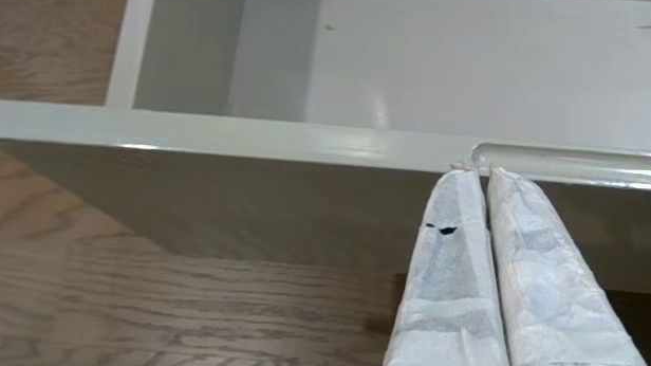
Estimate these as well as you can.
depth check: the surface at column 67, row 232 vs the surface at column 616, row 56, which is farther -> The surface at column 67, row 232
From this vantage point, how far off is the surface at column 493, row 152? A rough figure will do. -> 11 inches
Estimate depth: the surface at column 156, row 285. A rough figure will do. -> 37 inches
